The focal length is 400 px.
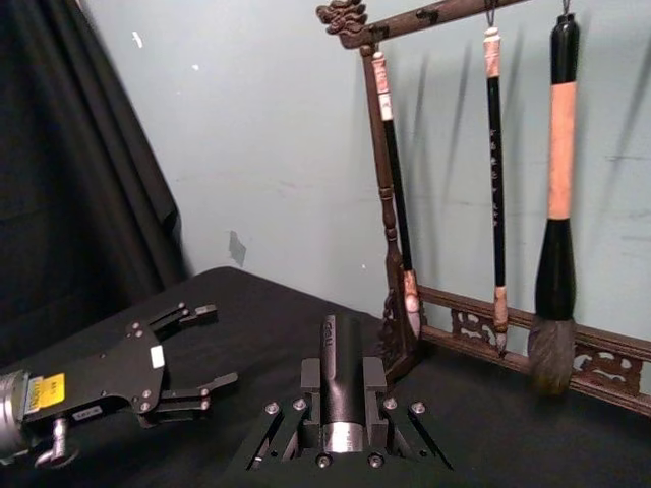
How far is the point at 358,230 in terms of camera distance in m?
0.511

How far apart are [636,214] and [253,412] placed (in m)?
0.387

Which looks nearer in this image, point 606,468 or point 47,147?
point 606,468

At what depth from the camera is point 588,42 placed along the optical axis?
0.264 m

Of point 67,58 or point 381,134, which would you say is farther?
point 67,58

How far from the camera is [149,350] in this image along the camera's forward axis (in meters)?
0.317

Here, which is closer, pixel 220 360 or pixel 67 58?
pixel 220 360

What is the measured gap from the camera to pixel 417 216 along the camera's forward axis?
1.406 ft

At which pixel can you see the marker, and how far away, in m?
[344, 378], 0.148 m

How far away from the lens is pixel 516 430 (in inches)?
13.47

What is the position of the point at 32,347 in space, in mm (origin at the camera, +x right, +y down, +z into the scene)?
(-601, 213, 819)

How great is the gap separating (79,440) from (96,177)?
1.922ft

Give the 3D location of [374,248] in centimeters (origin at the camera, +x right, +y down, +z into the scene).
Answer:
(6.5, 0.5, 50.2)

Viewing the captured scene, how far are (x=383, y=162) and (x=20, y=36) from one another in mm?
822

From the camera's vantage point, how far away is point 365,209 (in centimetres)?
48.6

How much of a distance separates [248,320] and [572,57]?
51.2 centimetres

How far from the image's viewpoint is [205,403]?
0.291 m

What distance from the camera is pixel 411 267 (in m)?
0.363
